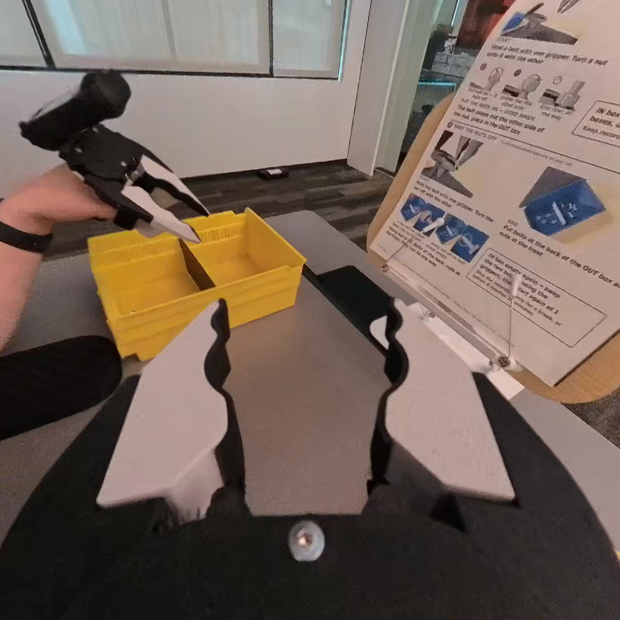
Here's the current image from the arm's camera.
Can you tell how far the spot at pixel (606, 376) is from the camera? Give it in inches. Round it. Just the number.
11

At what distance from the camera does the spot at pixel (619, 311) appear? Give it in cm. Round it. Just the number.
27

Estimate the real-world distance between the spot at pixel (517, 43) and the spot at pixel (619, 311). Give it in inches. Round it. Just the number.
11

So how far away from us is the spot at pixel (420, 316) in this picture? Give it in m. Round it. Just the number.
0.58

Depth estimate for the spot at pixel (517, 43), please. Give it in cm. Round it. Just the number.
34

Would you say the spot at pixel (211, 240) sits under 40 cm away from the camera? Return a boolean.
false

